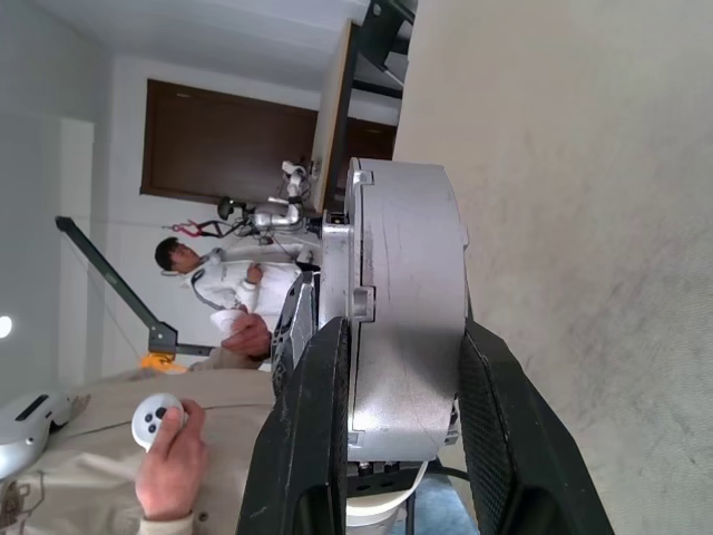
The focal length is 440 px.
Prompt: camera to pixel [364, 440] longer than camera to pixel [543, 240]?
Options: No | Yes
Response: No

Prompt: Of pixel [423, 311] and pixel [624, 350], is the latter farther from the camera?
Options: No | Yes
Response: Yes

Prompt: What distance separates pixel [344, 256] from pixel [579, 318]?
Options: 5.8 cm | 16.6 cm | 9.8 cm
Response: 16.6 cm

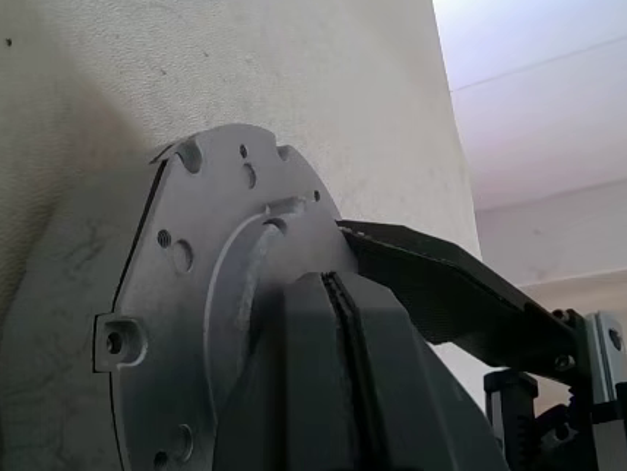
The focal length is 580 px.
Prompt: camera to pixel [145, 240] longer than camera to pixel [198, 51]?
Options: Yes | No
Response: No

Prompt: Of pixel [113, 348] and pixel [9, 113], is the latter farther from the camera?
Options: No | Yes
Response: Yes

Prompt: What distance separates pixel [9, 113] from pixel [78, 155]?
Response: 1.8 cm

